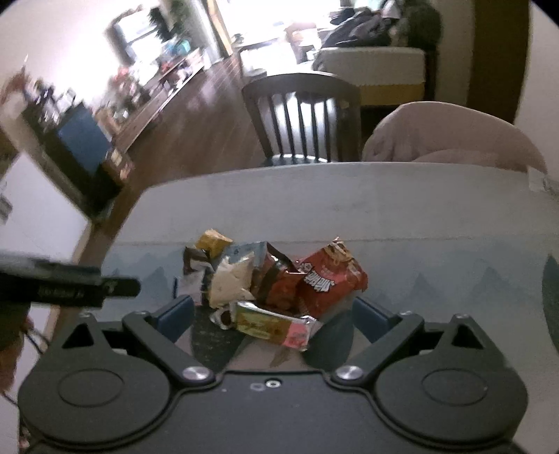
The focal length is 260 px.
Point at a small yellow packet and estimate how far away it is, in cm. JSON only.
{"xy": [212, 241], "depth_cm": 43.7}
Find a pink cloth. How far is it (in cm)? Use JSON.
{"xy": [428, 131], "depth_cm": 53.6}
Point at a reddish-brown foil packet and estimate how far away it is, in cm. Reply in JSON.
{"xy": [332, 273], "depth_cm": 34.4}
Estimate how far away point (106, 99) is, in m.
2.14
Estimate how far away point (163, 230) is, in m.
0.52
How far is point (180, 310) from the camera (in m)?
0.11
